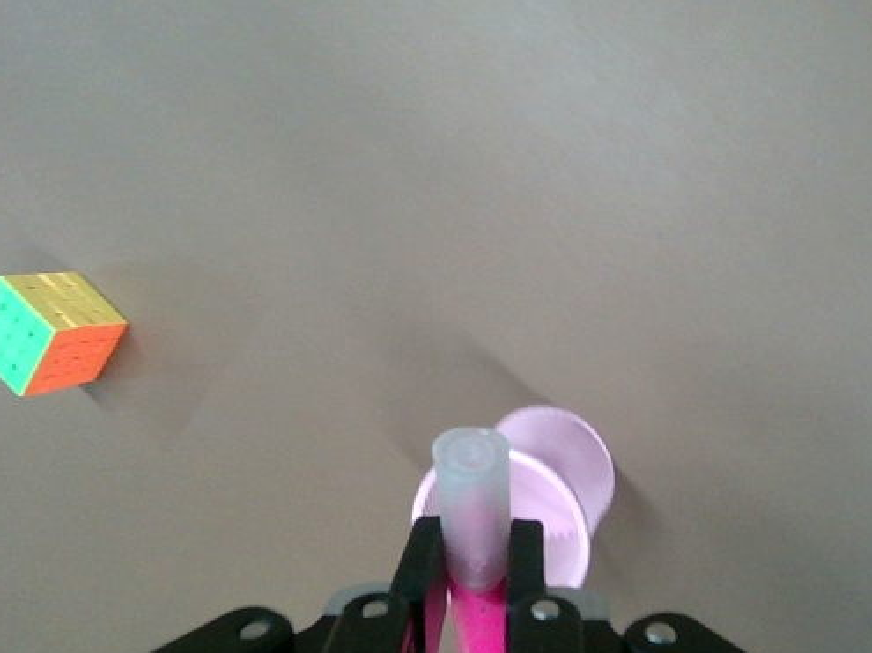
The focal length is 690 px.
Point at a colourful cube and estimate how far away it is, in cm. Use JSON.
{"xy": [48, 331], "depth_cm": 44.1}
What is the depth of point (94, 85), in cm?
47.8
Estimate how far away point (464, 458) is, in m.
0.141
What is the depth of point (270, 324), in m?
0.462
